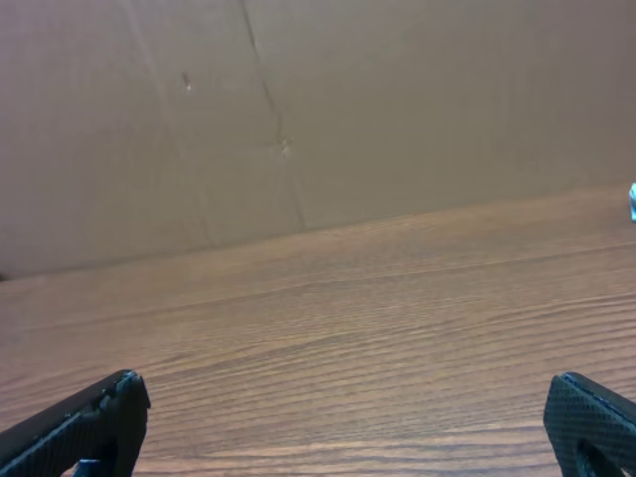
Q: Find the distance between point (24, 123) and the camera. Measure in inches. Reply in plain English.
A: From the lens, point (24, 123) is about 24.7 inches away.
Q: Which of point (476, 419) and point (619, 455) is the camera farther from? Reply in plain English.
A: Comparing how far point (476, 419) and point (619, 455) are from the camera, the farther is point (476, 419).
Q: What depth would a depth sensor at the camera report for point (342, 153) (inches)? Reply in plain English.
A: Along the camera's viewing axis, point (342, 153) is 23.3 inches out.
Q: how far is point (476, 419) from point (398, 333) in real life
Measure in inches. Reply in plain English.
A: Straight-line distance, point (398, 333) to point (476, 419): 4.5 inches.
Q: Say whether point (23, 304) sits closer to the lens than point (398, 333) does.
A: No.
Q: Quick one: depth of point (235, 376) (inches)? Reply in plain English.
A: The camera is separated from point (235, 376) by 15.5 inches.
